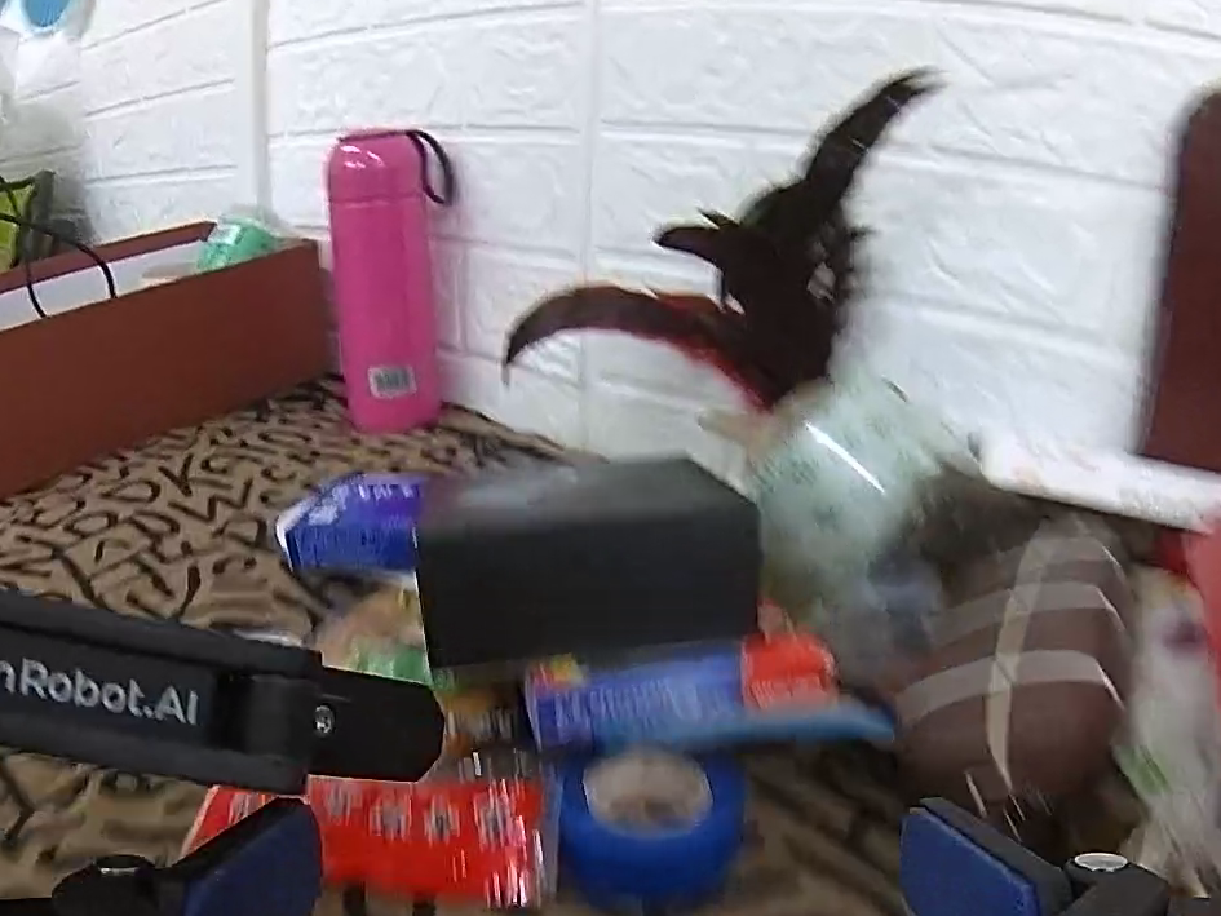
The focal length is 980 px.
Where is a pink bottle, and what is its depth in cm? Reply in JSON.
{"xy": [384, 284], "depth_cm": 58.8}
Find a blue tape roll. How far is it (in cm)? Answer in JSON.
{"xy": [655, 808], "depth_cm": 27.1}
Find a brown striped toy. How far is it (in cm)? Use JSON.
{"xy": [1017, 646], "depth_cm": 24.0}
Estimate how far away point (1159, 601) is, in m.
0.29
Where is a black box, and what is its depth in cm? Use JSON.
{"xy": [591, 562], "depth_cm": 28.0}
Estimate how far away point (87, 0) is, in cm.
80.1
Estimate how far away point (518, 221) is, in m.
0.57
